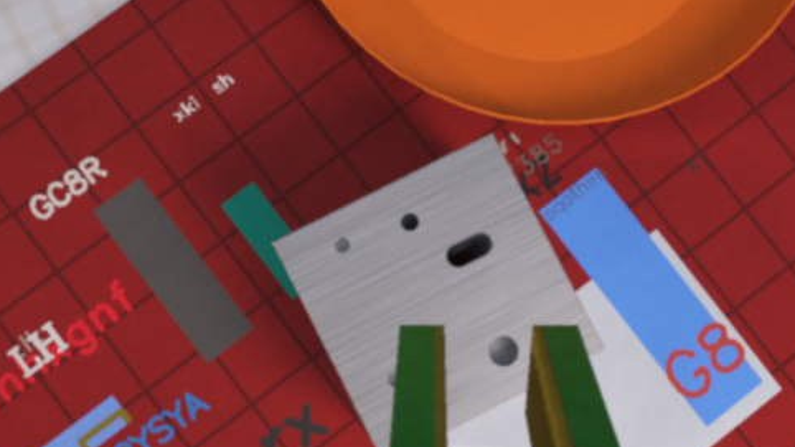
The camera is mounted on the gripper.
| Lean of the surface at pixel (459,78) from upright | 65 degrees |
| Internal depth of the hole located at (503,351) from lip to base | 0.6 cm |
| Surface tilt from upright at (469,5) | 90 degrees |
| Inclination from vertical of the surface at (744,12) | 61 degrees |
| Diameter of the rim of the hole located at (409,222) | 0.6 cm |
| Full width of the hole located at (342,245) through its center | 0.5 cm |
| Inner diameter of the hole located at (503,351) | 1.1 cm |
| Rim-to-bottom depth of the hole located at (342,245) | 0.3 cm |
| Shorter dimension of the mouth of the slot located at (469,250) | 0.8 cm |
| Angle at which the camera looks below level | 81 degrees |
